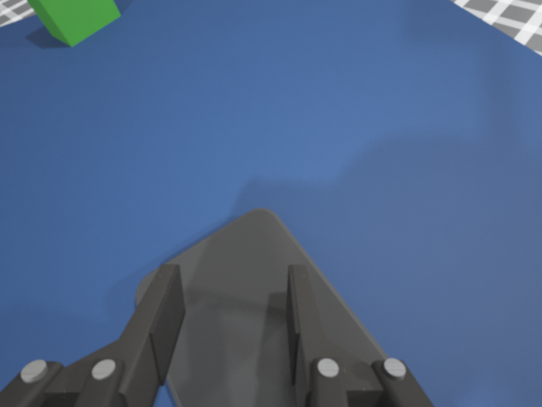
**Question:** What's the range from the camera to the block located at (73, 12)? Use m. Tell me briefly.
**Answer:** Roughly 0.243 meters.

**Question:** What's the depth to the phone located at (248, 318)? Use m. Answer in a sentence.
**Answer:** It's 0.123 meters away.

**Question:** Is the gap between the camera and pixel (102, 241) smaller than 0.3 meters?
**Answer:** yes

